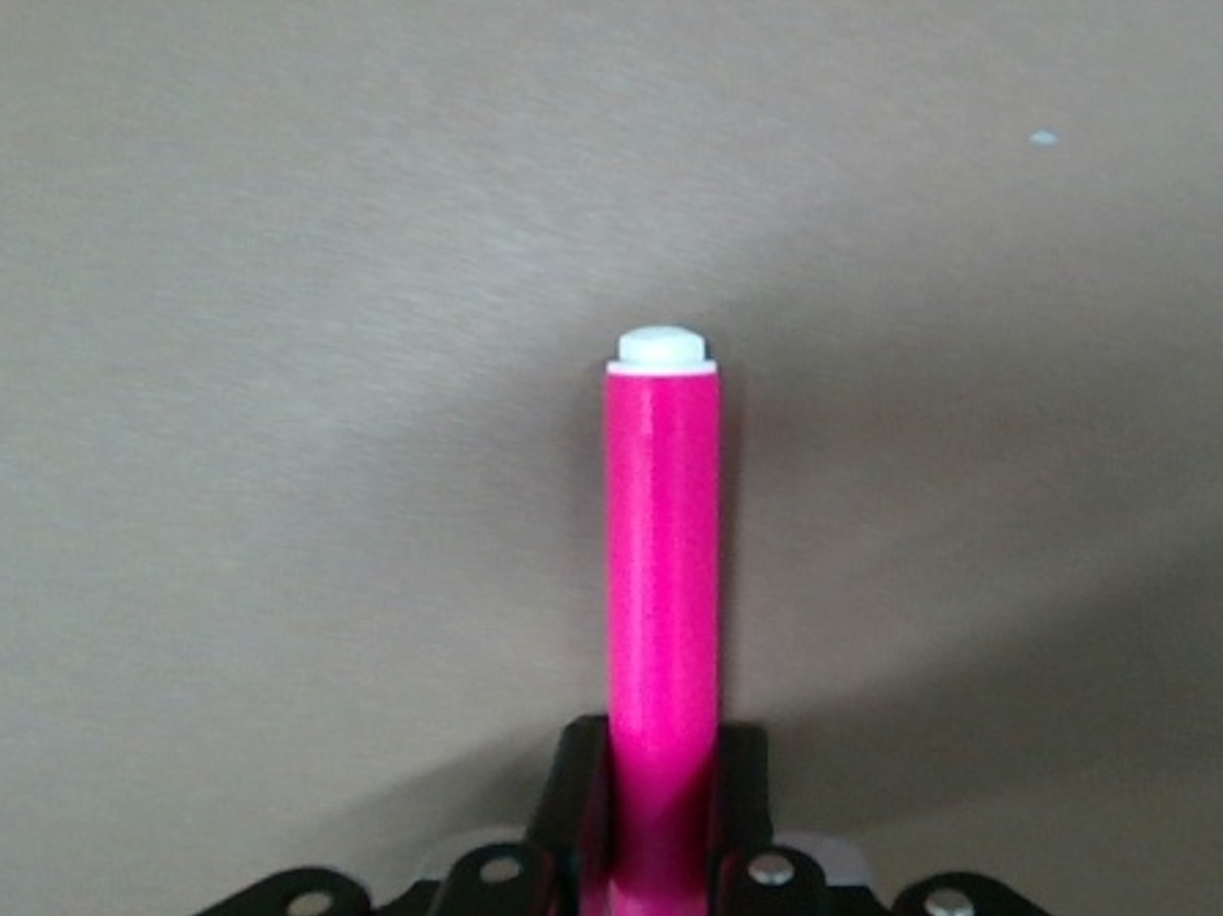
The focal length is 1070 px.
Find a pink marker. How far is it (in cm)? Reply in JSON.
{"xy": [659, 379], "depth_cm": 14.1}
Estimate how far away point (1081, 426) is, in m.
0.15
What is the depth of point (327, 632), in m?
0.16
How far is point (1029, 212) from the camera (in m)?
0.15
